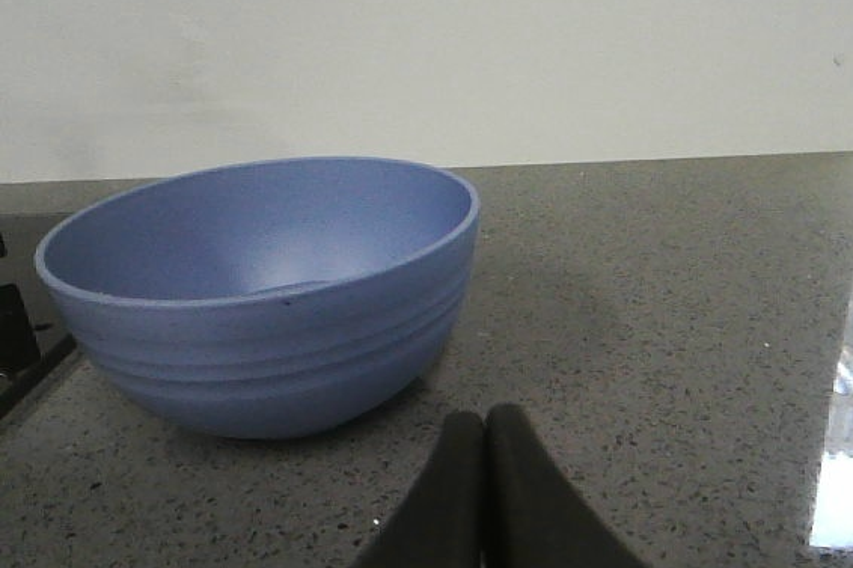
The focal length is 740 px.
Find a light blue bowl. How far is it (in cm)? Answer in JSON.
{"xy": [262, 299], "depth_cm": 19.8}
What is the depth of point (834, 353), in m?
0.30
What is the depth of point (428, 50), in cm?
55.2
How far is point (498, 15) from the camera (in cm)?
54.3
